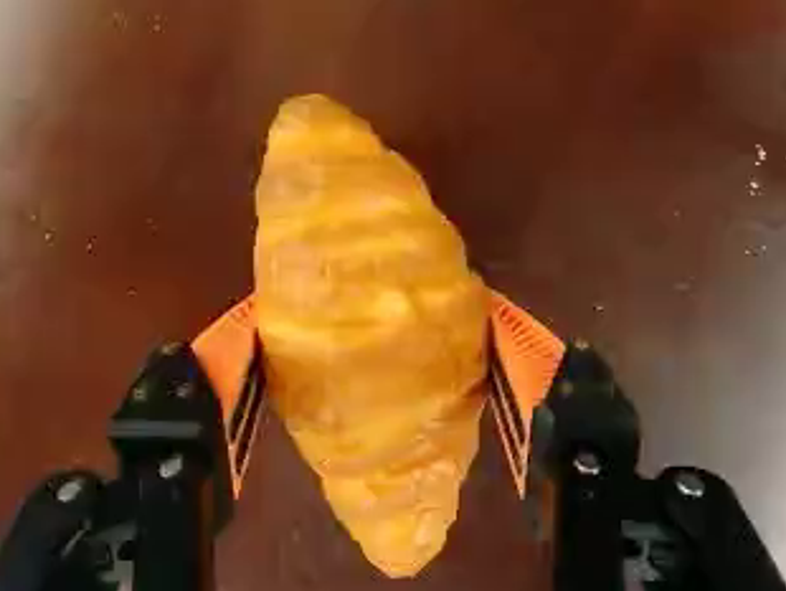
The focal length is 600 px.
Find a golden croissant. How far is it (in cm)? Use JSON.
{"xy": [368, 298], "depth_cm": 15.4}
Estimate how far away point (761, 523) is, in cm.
22.0
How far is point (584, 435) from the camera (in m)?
0.127
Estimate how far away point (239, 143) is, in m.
0.219
